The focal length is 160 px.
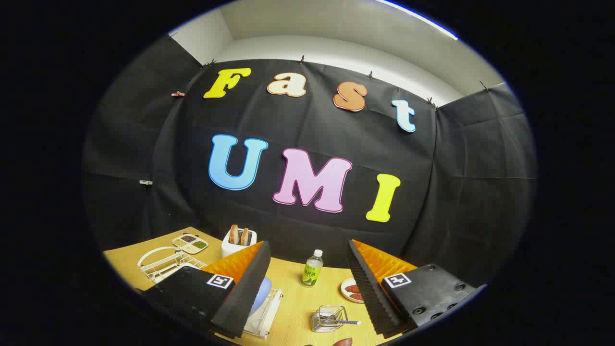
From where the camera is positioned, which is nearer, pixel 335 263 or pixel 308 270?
pixel 308 270

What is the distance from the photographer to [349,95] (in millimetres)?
788

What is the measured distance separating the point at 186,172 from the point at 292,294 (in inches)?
35.82

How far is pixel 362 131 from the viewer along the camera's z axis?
2.593 ft

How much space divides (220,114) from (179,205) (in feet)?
2.314

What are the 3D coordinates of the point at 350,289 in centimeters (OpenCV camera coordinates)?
(15.7, 50.7, 46.5)

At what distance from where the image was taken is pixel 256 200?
0.750 meters

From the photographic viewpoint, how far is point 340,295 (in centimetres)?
43.5

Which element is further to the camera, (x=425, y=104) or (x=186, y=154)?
(x=425, y=104)

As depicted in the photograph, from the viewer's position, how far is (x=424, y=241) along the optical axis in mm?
734

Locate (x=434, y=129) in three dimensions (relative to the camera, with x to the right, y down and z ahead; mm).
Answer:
(904, -423, 836)

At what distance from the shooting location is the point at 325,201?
30.43 inches

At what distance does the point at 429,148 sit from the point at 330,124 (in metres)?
0.709

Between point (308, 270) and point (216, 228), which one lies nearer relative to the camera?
point (308, 270)

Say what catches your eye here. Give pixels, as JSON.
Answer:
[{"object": "dish rack", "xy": [264, 315]}, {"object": "blue plate", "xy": [261, 293]}, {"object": "wire basket", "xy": [329, 318]}]

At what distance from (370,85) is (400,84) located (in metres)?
0.316

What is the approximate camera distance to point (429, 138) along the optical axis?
0.832 meters

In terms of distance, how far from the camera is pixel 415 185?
2.708 feet
